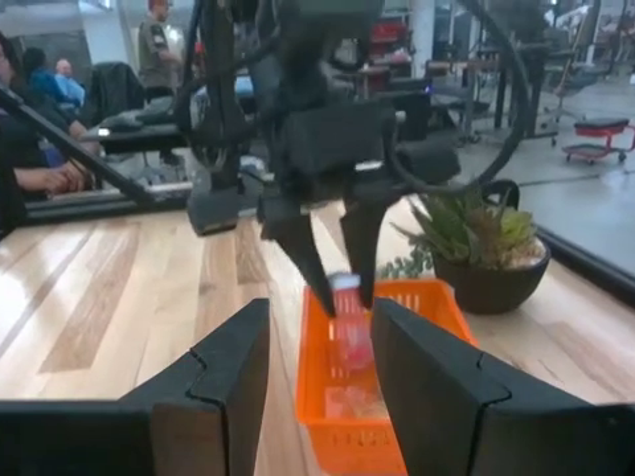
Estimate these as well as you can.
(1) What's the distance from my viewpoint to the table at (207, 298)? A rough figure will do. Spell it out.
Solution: Forty-six centimetres
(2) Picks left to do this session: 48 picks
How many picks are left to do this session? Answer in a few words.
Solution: 48 picks
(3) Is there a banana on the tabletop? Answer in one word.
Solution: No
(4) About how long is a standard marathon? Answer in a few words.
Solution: About 42 kilometres
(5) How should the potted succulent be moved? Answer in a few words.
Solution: Hold the pot, keep it upright
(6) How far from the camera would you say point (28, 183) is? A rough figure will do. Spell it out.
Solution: Sixty-seven centimetres
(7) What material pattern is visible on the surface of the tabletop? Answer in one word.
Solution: Woodgrain
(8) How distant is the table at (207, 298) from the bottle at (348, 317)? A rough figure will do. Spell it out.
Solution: Twenty-one centimetres
